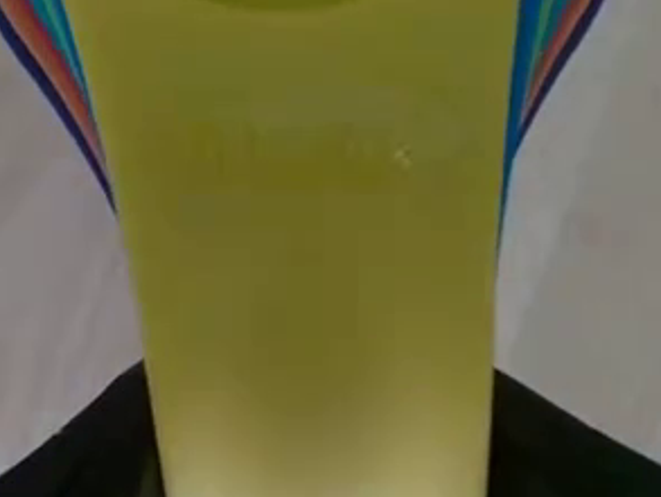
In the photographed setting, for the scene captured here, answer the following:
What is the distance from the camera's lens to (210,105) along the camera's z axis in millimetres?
63

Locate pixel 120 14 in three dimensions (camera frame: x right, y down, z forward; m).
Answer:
(-0.019, -0.021, 0.063)

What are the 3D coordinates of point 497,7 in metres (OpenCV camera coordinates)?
(0.014, -0.020, 0.064)

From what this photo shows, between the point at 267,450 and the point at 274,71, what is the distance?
1.40 inches

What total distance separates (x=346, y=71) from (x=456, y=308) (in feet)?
0.08

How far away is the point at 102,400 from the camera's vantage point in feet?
0.26

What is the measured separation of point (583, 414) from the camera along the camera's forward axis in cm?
21.7

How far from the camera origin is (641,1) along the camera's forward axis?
229mm

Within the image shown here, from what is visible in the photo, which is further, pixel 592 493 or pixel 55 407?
pixel 55 407

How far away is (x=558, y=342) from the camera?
0.709ft

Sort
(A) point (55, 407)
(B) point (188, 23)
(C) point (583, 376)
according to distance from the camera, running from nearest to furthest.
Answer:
(B) point (188, 23) < (A) point (55, 407) < (C) point (583, 376)

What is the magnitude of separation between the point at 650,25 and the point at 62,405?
7.86 inches

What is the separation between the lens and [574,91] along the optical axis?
0.730 ft

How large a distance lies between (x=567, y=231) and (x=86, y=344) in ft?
0.45

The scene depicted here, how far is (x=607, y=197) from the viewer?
223mm

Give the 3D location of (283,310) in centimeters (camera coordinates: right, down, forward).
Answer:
(-0.5, 0.6, 6.8)

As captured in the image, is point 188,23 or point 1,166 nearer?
point 188,23

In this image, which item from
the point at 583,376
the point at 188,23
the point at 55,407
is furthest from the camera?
the point at 583,376

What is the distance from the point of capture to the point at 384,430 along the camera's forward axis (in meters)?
0.07

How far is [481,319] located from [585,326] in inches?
6.29

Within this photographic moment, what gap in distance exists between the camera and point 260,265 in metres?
0.07

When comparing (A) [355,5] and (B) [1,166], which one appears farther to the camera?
(B) [1,166]

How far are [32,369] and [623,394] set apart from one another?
0.16 m
